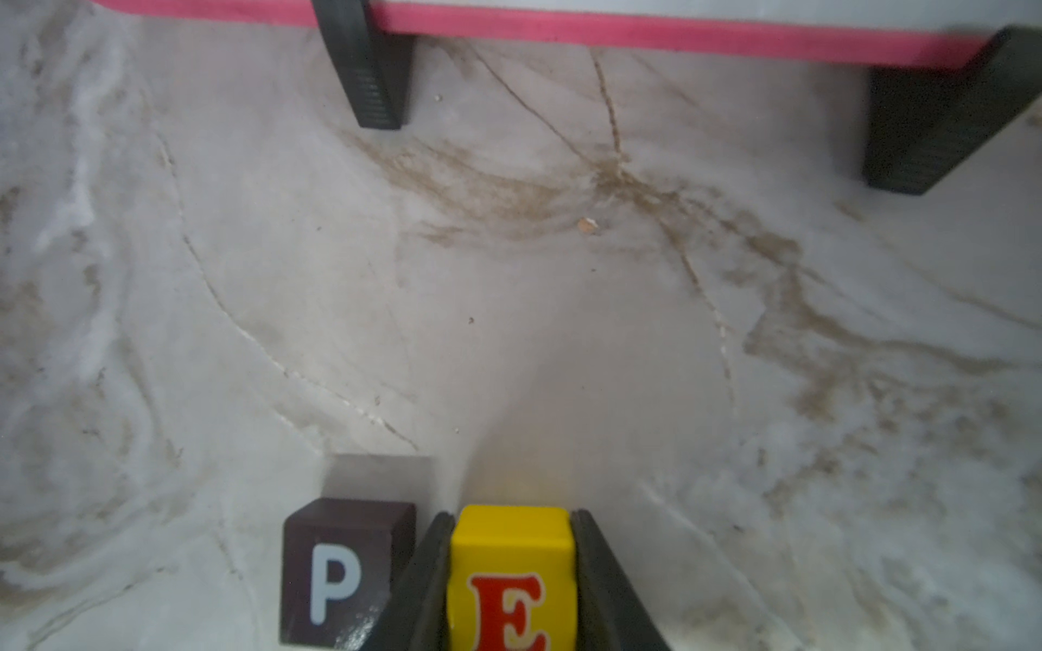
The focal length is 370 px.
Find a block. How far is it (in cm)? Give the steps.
Pixel: (512, 598)
Opposite edges: (449, 578), (575, 578)
Span in pixels = 575 - 449 = 126 px
Physical span ≈ 2.7 cm
Distance from the camera = focal length · physical span / span in pixels = 370 · 2.7 / 126 = 7.9 cm
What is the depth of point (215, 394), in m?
0.114
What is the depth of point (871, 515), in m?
0.091
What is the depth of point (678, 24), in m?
0.083
